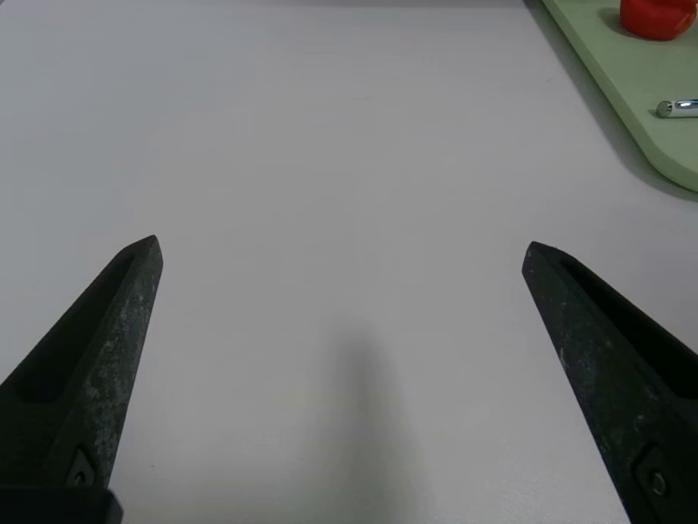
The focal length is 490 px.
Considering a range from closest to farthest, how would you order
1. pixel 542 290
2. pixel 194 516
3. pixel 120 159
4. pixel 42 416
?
pixel 42 416 < pixel 542 290 < pixel 194 516 < pixel 120 159

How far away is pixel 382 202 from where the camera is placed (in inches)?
9.67

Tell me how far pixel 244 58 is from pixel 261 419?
25.1cm

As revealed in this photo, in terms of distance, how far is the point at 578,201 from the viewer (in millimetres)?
254

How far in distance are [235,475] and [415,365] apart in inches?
3.04

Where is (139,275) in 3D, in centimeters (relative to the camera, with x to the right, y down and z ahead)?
(-4.6, 0.3, 10.3)

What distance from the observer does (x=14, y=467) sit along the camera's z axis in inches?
2.33

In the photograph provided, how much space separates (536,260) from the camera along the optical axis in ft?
0.402

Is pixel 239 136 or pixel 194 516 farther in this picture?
pixel 239 136

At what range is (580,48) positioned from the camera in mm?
337

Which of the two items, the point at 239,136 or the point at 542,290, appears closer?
the point at 542,290

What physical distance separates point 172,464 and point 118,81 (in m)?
0.249

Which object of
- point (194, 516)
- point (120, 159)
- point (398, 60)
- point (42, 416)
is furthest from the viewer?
point (398, 60)

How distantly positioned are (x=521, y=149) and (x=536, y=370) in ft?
0.446

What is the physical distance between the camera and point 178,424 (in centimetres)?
16.8

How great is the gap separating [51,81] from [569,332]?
33.2cm

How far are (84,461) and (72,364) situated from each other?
0.051 feet

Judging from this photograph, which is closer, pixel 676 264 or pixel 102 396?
pixel 102 396

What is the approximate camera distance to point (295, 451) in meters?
0.165

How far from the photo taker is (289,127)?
0.280m

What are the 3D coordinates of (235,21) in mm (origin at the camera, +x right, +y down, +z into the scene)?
(-85, -179, 358)

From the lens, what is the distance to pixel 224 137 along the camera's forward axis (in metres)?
0.270

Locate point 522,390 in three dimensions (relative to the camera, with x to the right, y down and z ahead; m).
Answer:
(0.064, 0.048, 0.187)
